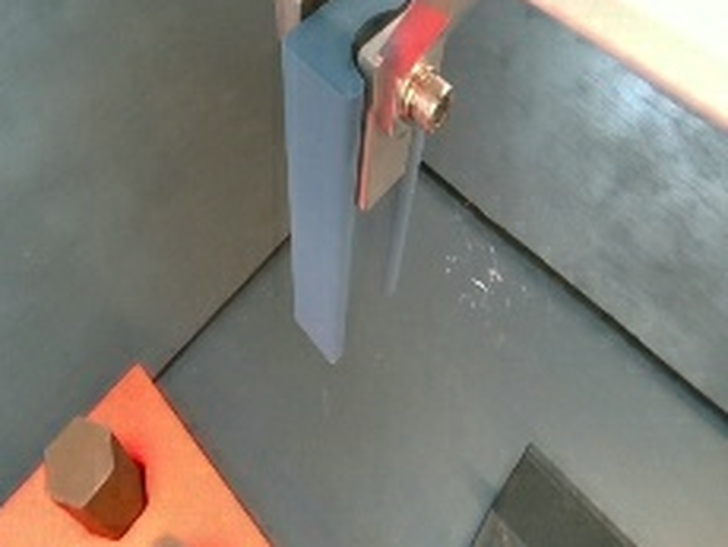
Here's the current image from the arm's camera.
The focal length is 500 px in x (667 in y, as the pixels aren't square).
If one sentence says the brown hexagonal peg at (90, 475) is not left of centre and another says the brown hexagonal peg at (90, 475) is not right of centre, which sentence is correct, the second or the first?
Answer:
The second
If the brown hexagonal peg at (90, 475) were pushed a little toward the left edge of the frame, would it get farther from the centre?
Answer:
Yes
